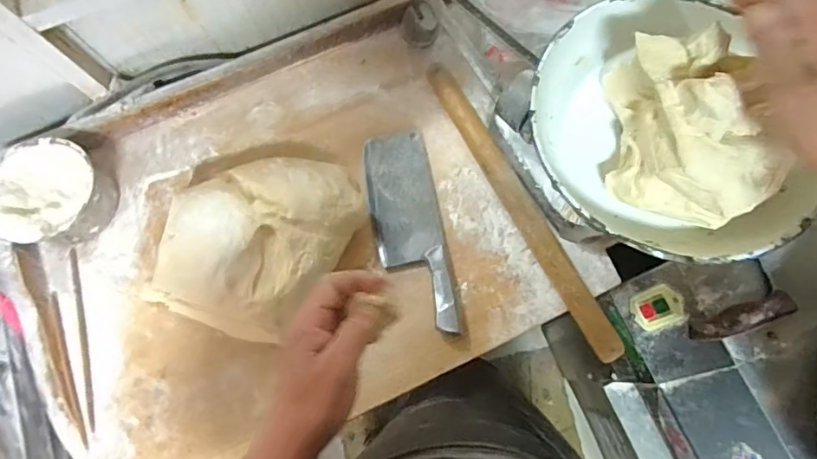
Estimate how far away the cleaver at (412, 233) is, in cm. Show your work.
Edge pixels: (401, 131), (444, 334)
Actual size ≈ 27.5 cm
Size in pixels = sqrt((444 - 401)^2 + (334 - 131)^2) = 208 px
Focal length ≈ 530 px
Distance from the camera = focal length * actual size / size in pixels = 530 * 27.5 / 208 = 70.1 cm
